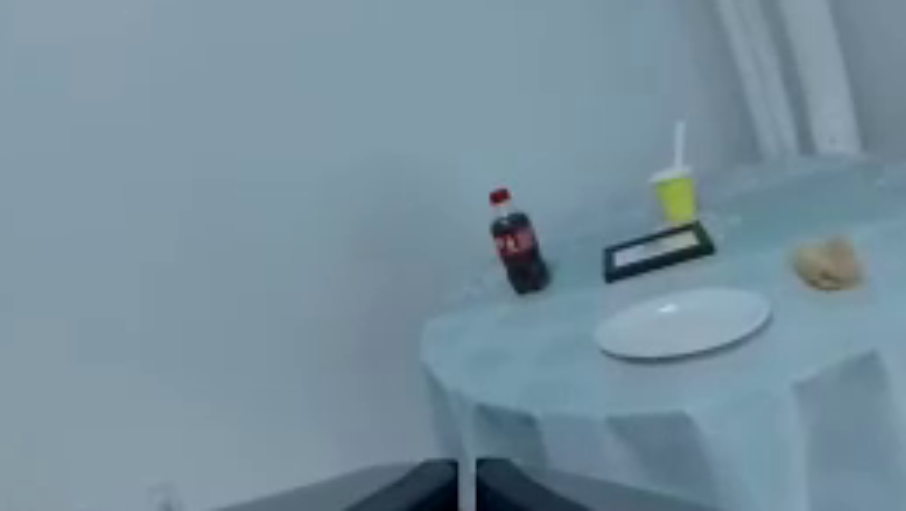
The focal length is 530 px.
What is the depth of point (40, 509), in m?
1.13
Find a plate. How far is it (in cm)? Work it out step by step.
Location: (687, 327)
Edge pixels: (596, 339), (772, 310)
Size in pixels = √((772 - 596)² + (339 - 310)²) = 178 px
Actual size ≈ 17.9 cm
Distance = focal length · actual size / size in pixels = 530 · 17.9 / 178 = 53.3 cm
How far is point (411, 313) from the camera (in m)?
1.25
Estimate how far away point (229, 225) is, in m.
1.16
